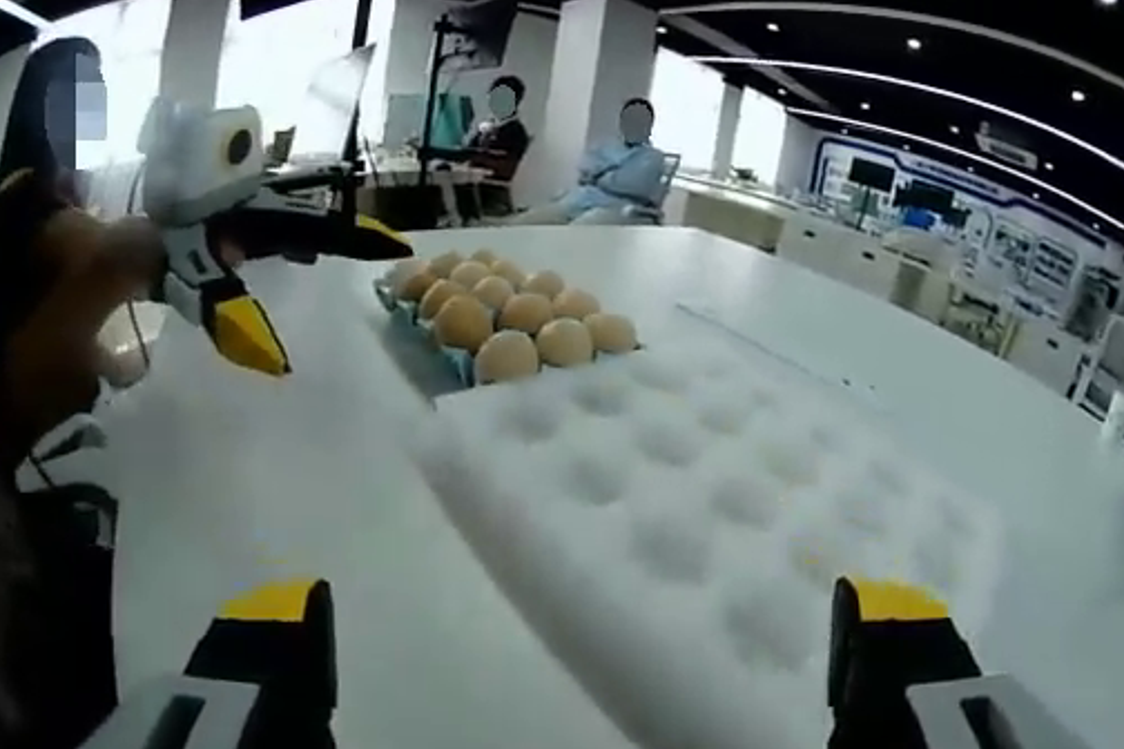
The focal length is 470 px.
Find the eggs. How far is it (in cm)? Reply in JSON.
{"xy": [507, 355], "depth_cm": 28.7}
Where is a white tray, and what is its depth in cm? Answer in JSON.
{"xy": [730, 529], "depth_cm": 19.5}
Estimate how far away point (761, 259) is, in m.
0.970
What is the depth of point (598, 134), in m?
4.160
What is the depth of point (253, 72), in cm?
288.5
